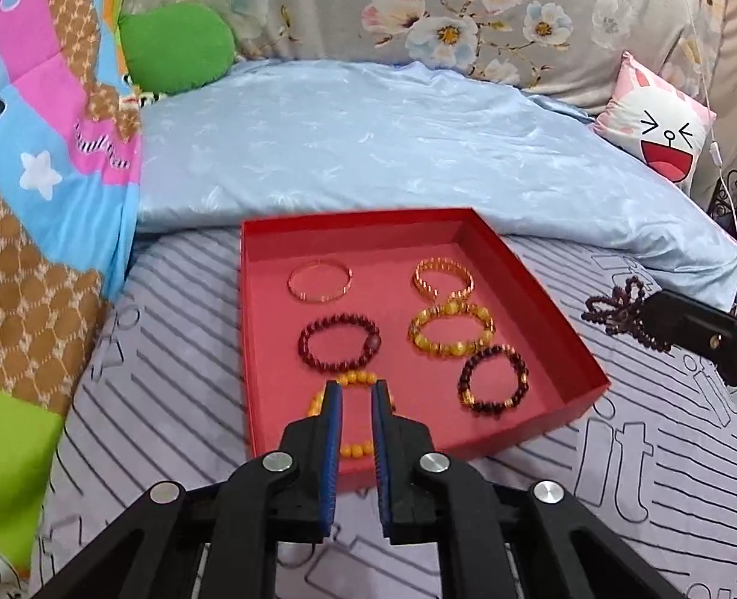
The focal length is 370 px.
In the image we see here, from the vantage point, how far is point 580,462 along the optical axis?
0.743ft

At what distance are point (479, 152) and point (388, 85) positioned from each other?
411 mm

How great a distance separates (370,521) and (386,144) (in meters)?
0.49

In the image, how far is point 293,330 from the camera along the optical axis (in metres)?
0.29

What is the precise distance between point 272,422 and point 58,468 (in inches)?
6.66

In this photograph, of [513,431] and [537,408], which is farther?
[537,408]

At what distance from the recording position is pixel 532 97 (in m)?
0.98

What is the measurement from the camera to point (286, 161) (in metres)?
0.44

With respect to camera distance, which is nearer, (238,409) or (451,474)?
(451,474)

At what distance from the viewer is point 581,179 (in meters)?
0.56

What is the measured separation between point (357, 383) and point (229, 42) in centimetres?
99.3

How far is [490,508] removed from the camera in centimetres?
6.2

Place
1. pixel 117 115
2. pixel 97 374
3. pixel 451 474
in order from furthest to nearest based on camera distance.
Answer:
1. pixel 117 115
2. pixel 97 374
3. pixel 451 474

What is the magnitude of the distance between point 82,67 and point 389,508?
0.63 metres

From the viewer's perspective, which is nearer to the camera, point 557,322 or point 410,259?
point 557,322

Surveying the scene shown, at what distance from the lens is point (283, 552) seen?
17.4 cm

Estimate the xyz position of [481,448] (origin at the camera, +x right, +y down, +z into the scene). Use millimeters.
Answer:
(70, 91, 207)

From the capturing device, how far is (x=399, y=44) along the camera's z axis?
900 millimetres

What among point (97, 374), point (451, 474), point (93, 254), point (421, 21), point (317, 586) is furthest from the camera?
point (421, 21)

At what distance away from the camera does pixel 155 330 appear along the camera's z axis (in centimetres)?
27.6

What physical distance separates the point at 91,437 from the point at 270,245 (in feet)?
0.77

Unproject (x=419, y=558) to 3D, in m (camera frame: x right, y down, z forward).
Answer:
(0.032, 0.154, 0.179)

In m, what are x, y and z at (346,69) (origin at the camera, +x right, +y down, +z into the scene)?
(-0.055, -0.623, 0.866)
